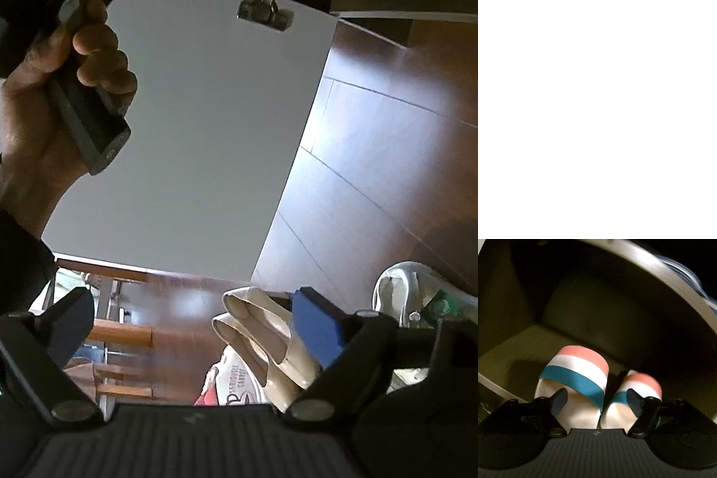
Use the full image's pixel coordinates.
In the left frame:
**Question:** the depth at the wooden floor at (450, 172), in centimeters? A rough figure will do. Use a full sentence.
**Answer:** The wooden floor at (450, 172) sits 44 cm from the camera.

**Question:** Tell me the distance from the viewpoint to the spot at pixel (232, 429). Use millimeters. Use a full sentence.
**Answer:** Looking through the camera, the spot at pixel (232, 429) is about 56 mm away.

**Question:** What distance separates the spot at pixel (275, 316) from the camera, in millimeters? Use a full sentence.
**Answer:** The spot at pixel (275, 316) is at a depth of 668 mm.

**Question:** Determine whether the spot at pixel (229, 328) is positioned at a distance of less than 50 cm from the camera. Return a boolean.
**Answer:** false

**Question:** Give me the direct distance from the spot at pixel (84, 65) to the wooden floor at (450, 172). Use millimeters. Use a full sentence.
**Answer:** The distance of the spot at pixel (84, 65) from the wooden floor at (450, 172) is about 422 mm.

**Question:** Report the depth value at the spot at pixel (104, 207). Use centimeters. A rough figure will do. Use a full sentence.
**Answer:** The spot at pixel (104, 207) appears at a camera distance of 50 cm.

